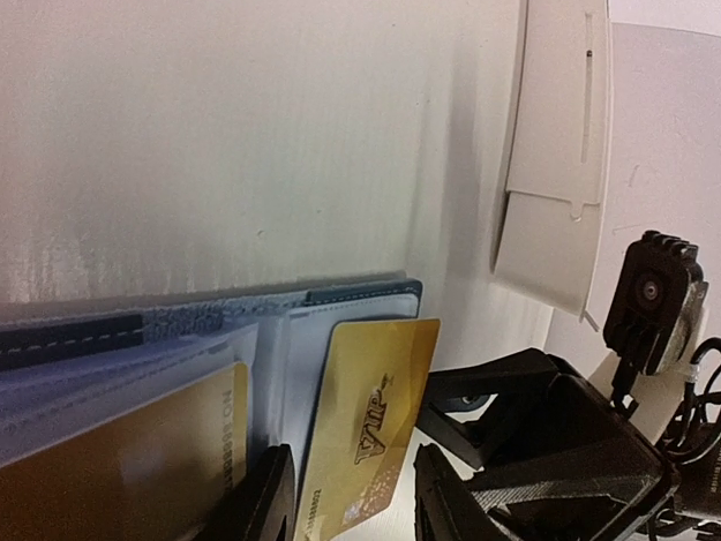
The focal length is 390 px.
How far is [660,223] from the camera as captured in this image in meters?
0.565

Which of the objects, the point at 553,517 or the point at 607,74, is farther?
the point at 607,74

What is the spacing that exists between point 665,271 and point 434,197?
3.87 inches

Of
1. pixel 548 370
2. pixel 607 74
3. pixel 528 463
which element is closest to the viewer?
pixel 528 463

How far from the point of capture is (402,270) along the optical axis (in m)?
0.142

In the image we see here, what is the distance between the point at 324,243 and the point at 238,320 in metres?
0.034

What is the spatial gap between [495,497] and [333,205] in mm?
106

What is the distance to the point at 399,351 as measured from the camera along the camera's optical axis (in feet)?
0.414

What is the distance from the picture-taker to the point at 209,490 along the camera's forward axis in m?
0.075

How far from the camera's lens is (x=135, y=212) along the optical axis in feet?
0.198

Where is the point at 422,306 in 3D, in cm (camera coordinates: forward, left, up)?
(16.4, -2.6, -1.5)

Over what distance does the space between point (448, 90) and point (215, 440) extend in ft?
0.476

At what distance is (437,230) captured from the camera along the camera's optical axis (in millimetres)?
160

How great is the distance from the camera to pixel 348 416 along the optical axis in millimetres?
114

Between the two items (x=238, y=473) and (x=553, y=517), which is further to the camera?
(x=553, y=517)

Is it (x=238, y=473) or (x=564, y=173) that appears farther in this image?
(x=564, y=173)

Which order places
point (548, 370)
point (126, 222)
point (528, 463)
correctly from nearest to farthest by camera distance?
point (126, 222)
point (528, 463)
point (548, 370)

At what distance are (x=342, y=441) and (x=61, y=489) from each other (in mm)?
82

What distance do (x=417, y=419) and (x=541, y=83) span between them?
0.711 feet

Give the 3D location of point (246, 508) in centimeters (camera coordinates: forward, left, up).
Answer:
(6.5, 2.2, -4.6)

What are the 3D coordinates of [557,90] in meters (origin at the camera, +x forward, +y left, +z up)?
(0.212, -0.127, 0.114)

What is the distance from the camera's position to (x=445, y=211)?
0.534ft

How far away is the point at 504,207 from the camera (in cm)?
23.9
